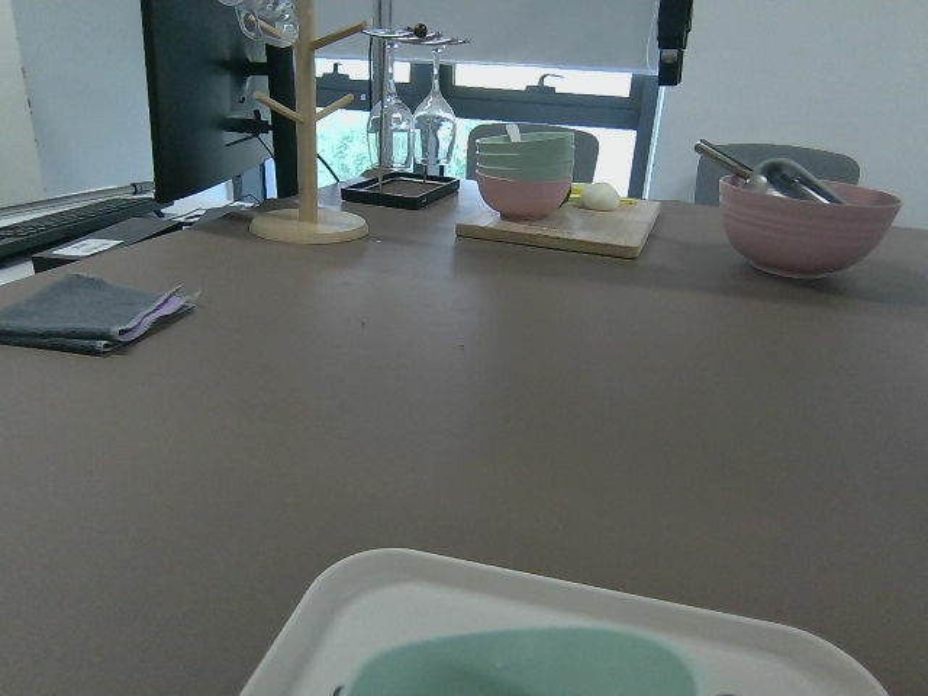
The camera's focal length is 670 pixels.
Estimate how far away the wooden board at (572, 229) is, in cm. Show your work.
Real span: about 25.9 cm
Edge pixels: (457, 229), (650, 229)
Span in the image = 650 - 457 = 193 px
Distance from the camera = focal length * real span / span in the image = 670 * 25.9 / 193 = 89.9 cm
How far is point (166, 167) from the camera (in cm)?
80.7
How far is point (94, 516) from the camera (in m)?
0.319
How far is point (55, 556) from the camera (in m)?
0.293
